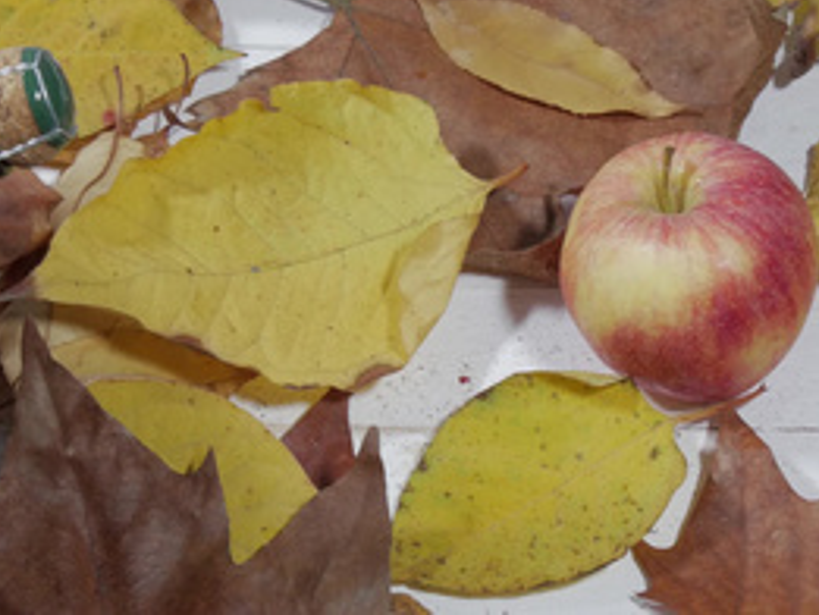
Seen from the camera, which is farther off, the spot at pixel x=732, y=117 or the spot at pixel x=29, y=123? spot at pixel x=732, y=117
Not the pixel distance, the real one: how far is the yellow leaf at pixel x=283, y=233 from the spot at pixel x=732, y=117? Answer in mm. 138
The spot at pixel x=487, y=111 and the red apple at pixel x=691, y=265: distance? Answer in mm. 92
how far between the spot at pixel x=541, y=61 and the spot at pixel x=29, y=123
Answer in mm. 193
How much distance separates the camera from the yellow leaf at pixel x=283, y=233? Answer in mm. 689
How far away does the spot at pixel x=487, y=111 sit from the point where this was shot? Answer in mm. 728
